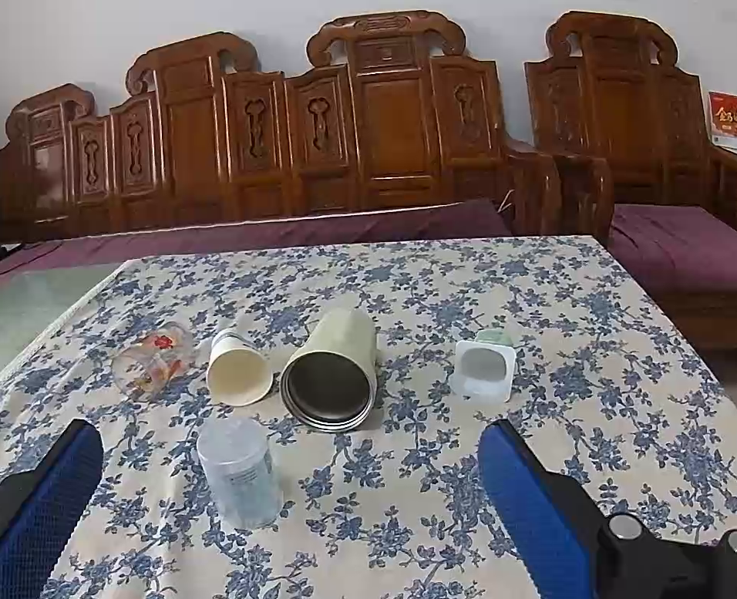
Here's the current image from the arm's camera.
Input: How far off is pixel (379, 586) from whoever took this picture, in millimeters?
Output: 300
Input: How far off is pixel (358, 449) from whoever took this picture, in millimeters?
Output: 432
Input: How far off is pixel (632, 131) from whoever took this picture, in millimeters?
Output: 1358
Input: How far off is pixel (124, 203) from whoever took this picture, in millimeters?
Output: 1600
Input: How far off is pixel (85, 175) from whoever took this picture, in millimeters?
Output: 1597
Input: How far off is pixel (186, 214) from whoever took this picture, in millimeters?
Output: 1583
